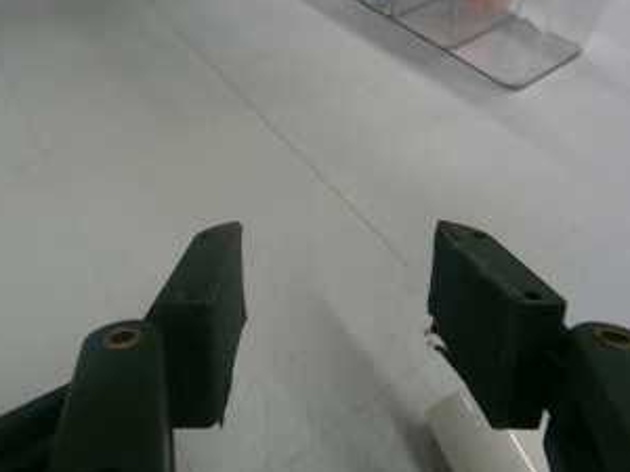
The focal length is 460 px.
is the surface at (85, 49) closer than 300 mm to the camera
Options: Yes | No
Yes
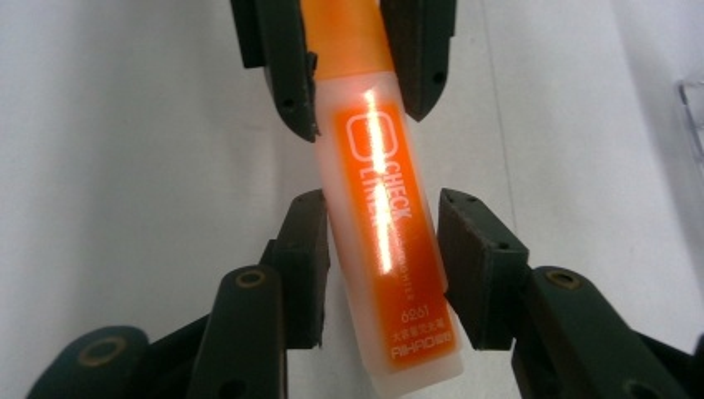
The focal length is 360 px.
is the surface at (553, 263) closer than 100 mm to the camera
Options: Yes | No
No
